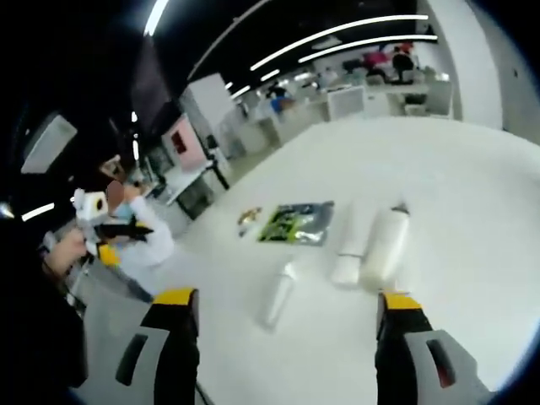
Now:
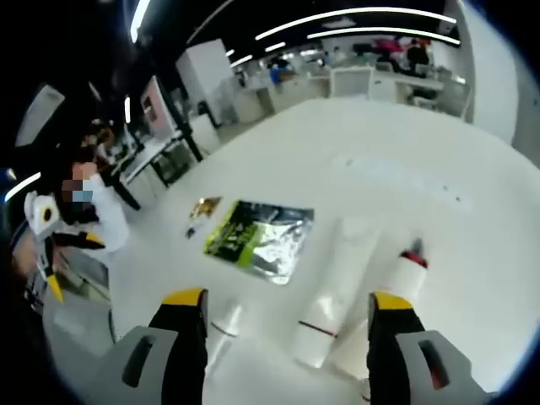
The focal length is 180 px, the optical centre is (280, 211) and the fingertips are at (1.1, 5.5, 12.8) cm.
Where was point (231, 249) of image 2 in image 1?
[280, 234]
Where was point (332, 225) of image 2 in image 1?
[347, 207]
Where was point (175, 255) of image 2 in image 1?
[233, 250]
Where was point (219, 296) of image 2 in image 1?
[277, 262]
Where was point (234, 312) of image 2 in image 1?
[291, 265]
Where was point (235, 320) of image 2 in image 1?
[293, 269]
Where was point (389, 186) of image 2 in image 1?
[382, 177]
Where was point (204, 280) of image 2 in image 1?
[262, 257]
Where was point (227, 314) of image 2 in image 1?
[287, 266]
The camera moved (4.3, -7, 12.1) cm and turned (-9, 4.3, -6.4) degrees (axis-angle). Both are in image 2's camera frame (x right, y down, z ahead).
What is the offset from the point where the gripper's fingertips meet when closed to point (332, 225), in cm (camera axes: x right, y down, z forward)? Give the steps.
In image 1: (347, 207)
Lens distortion: small
With the camera's turn undone = (347, 207) rotated by (9, -4.3, 6.4) degrees = (334, 186)
Disparity in y = 186 − 225 = -39 px
Pixels from centre = 186 − 211 = -25 px
Depth = (focal length × move down − pixels from centre × move ahead) / disparity = (180 × (-7) − (-25) × 12.1) / (-39) = (-1260 − (-302.5)) / (-39) = -957.5 / (-39) = 24.6 cm
Right of the camera ≈ 7.4 cm
Down from the camera ≈ 2.0 cm
Offset = (right, down, depth) − fingertips = (7.4, 2.0, 24.6) − (1.1, 5.5, 12.8) = (6.3, -3.5, 11.8) cm
Would closing now pinch that exact spot? no
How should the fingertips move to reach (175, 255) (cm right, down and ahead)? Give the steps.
In image 1: (233, 250)
Lens distortion: too large to triangulate
Depth ≈ 28.4 cm
Right of the camera ≈ -19.6 cm
Down from the camera ≈ 8.1 cm
Offset = (right, down, depth) − fingertips = (-19.6, 8.1, 28.4) − (1.1, 5.5, 12.8) = (-20.7, 2.6, 15.6) cm
Would closing now pinch that exact spot? no
